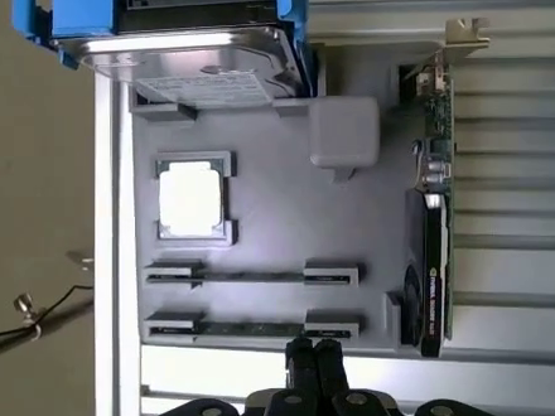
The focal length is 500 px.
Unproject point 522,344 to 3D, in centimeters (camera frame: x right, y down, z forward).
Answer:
(16.6, 9.3, 33.2)

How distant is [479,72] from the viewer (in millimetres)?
334

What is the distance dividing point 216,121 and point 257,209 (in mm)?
68

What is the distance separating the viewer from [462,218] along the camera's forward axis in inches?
13.27

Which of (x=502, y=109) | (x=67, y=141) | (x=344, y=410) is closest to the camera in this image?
(x=344, y=410)

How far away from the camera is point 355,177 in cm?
33.6

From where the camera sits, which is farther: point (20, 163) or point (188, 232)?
point (20, 163)

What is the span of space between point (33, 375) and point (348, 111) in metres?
1.399

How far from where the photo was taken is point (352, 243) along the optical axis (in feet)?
1.103

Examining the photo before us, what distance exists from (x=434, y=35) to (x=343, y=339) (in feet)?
0.695

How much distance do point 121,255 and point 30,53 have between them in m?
1.170

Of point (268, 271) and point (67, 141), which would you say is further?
point (67, 141)

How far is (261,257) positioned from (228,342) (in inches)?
2.64

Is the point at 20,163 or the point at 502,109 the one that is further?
the point at 20,163

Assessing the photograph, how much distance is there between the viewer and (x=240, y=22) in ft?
0.644

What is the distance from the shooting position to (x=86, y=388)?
1.296 meters

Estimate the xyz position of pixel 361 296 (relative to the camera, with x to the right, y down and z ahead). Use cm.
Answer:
(5.7, 6.0, 33.6)

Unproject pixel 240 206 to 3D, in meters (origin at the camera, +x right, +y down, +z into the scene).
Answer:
(-0.026, -0.001, 0.346)

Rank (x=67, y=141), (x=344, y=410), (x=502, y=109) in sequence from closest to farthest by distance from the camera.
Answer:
(x=344, y=410)
(x=502, y=109)
(x=67, y=141)

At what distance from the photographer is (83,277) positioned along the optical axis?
128.8 centimetres

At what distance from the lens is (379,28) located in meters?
0.341

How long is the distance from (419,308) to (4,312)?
53.21 inches

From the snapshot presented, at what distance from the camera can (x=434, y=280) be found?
10.25 inches
